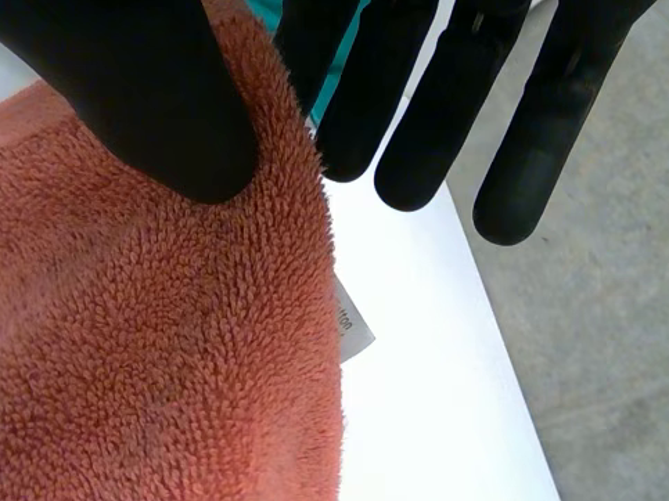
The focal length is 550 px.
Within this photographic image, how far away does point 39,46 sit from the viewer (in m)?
0.056

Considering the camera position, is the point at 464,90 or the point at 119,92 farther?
the point at 464,90

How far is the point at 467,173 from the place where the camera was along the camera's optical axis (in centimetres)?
82.6

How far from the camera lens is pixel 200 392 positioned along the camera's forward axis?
90mm

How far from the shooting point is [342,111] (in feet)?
0.431

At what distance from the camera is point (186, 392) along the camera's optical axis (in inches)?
3.56

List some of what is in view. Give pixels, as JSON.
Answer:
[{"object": "small white label", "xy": [353, 320]}]

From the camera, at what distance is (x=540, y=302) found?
68.5 cm

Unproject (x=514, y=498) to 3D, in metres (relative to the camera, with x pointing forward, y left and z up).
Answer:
(0.518, -0.169, -0.232)

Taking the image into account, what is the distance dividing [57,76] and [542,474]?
646 millimetres

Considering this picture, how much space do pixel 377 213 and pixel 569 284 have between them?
0.871 feet

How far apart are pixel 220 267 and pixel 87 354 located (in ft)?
0.089

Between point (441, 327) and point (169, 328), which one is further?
point (441, 327)

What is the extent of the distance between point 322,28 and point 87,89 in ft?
0.254

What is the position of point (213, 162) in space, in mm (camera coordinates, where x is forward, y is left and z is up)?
(78, 17, 13)

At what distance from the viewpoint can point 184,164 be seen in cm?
7.6

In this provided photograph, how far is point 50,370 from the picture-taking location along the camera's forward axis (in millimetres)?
92
